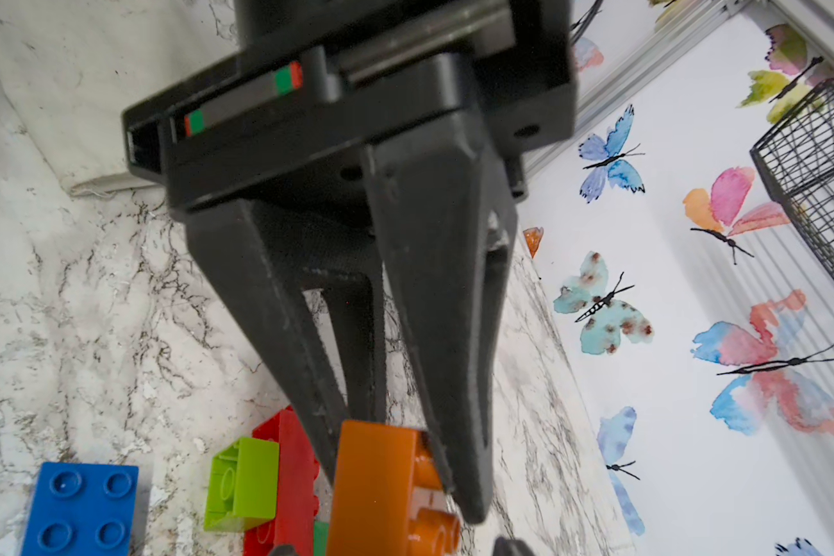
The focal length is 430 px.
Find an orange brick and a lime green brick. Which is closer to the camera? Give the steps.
Orange brick: at (395, 533), depth ≈ 8.7 cm
Lime green brick: at (241, 493), depth ≈ 18.1 cm
Compare the depths: 8.7 < 18.1
Closer to the camera: orange brick
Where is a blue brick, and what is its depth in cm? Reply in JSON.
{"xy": [79, 525], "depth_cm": 15.1}
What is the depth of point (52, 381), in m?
0.181
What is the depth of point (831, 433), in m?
0.413
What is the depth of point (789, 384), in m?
0.443
